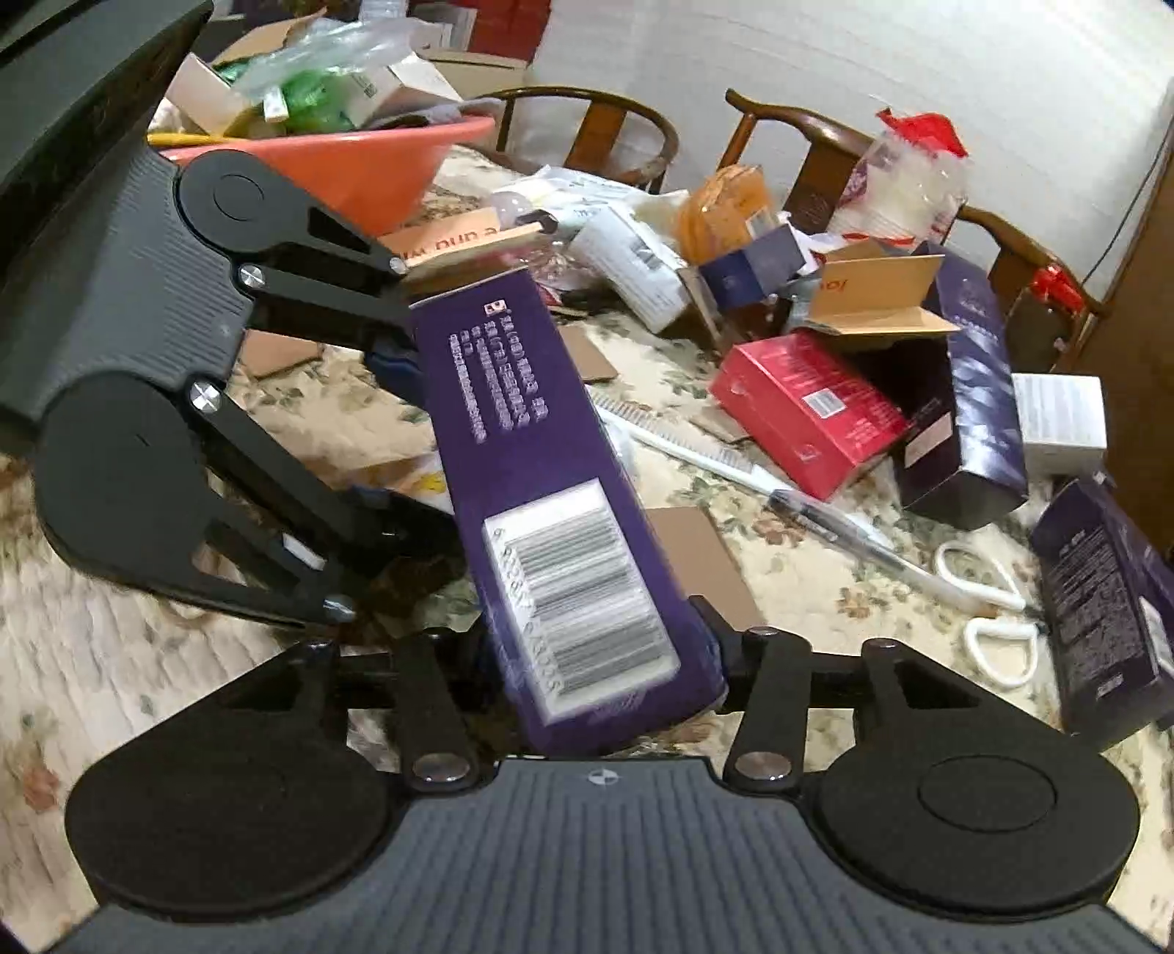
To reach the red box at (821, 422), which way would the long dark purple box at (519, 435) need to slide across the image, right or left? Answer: right
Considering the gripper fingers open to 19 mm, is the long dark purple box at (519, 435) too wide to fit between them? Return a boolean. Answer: true
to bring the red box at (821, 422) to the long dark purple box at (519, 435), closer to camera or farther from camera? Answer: closer
